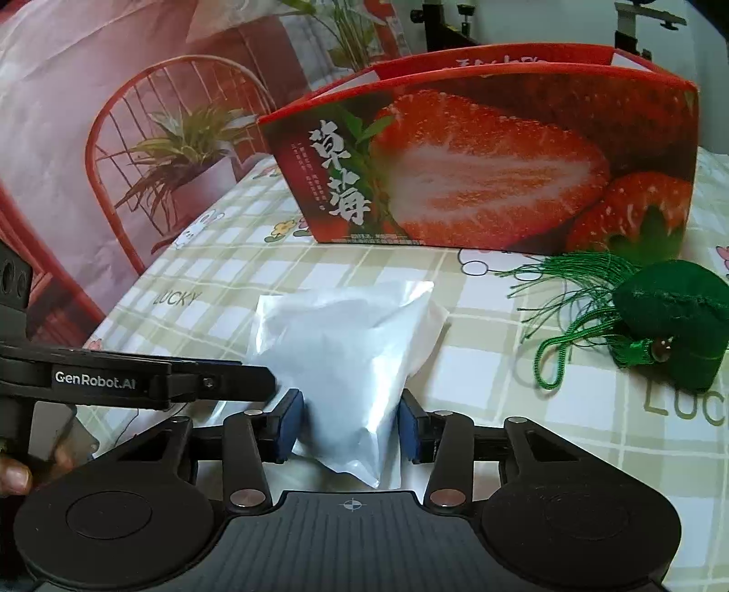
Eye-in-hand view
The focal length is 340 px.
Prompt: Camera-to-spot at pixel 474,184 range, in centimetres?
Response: 19.2

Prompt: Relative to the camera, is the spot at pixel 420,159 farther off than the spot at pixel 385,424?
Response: yes

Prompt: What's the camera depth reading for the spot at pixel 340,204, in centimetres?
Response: 26.2

